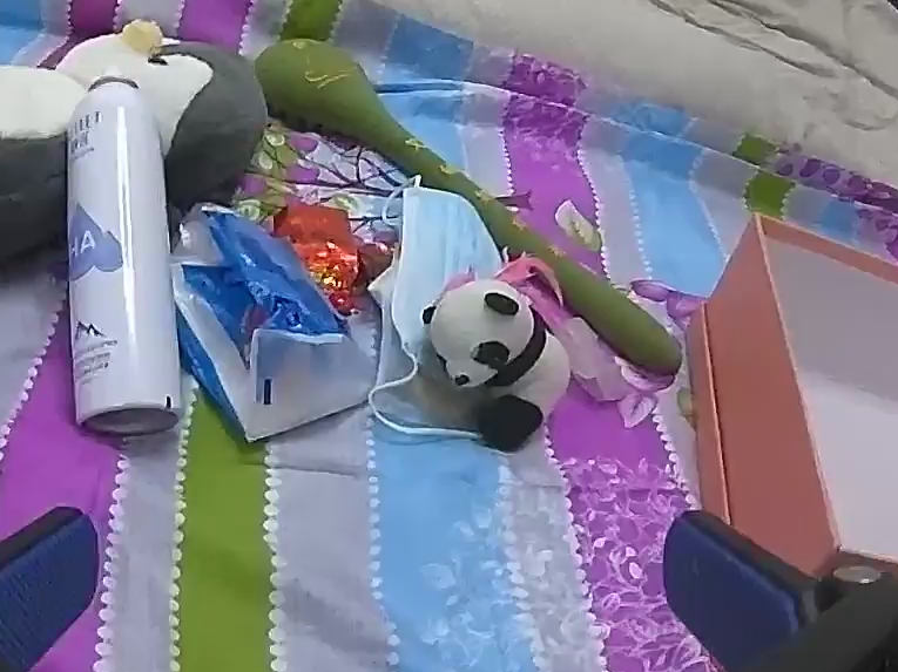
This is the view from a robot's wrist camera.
Q: What's the actual width across the white spray can? Reply in plain English.
A: To fit around the white spray can, the fingers should spread 2.2 in.
Q: Need depth of the white spray can from the camera. Reply in plain English.
A: The distance between the lens and the white spray can is 17.5 in.
Q: What distance separates the small panda plush at (486, 332) from the blue face mask at (446, 242)? Reply in plain English.
A: The real-world distance between the small panda plush at (486, 332) and the blue face mask at (446, 242) is approximately 5.2 in.
